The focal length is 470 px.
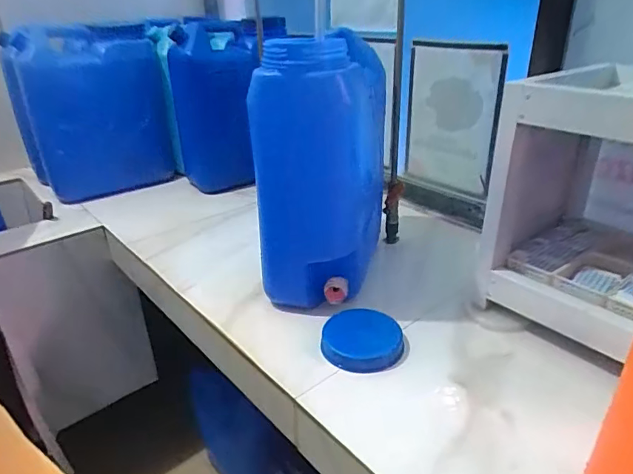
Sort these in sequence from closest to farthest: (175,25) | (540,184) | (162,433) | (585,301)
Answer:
1. (585,301)
2. (540,184)
3. (175,25)
4. (162,433)

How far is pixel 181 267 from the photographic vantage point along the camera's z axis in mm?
1081

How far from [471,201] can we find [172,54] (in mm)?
881

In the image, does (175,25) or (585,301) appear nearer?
(585,301)

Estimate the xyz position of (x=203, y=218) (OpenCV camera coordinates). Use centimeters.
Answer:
(-28.2, -4.7, 117.7)

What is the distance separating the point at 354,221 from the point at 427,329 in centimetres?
20.4

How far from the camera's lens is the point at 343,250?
752 mm

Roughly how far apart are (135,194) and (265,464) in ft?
2.704

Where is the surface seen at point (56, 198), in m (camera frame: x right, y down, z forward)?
(-0.708, -0.106, 1.284)

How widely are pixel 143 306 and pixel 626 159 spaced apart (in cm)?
108.9

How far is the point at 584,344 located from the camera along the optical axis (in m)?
0.676

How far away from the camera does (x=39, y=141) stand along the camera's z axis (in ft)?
4.195

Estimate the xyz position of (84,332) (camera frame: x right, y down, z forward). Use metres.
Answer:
(-0.592, 0.243, 1.208)

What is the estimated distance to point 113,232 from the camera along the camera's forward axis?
112.8 cm

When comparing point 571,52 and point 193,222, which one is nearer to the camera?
point 571,52

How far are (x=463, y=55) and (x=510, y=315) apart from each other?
0.520m

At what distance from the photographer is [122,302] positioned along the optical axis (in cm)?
118.2

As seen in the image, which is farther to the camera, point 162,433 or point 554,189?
point 162,433

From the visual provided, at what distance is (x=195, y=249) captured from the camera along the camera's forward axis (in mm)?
1083

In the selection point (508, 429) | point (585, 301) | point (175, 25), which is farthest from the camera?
point (175, 25)

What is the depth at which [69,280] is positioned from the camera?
1.100 meters

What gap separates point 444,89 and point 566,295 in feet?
1.707

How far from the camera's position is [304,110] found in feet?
2.155
